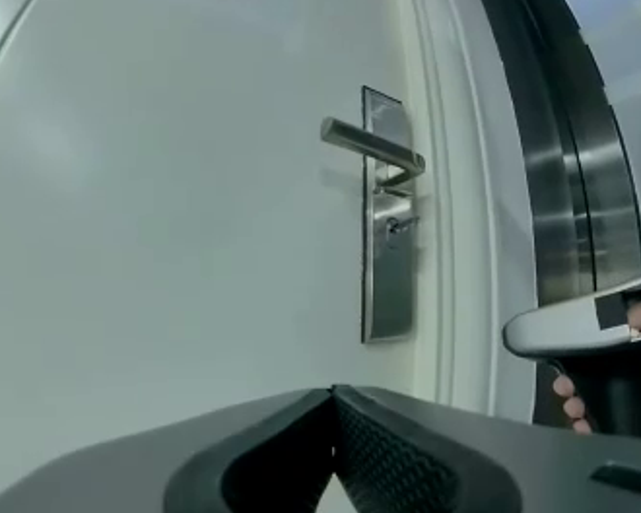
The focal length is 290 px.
Operator: Of the two, the white door at 94,239 and the lock plate at 383,267, which one is farther back?
Robot: the lock plate
Operator: Of the two, pixel 245,389 and pixel 321,313, which one is farther back?
Robot: pixel 321,313
Operator: Of the two, the door handle at 368,146 and pixel 424,306, which one is farther back?
Robot: pixel 424,306
Operator: Of the two, pixel 296,55 and pixel 230,90, which one is farther back?
Robot: pixel 296,55
Operator: Of the two, pixel 166,76 and pixel 558,249, which one is farther back?
Robot: pixel 558,249
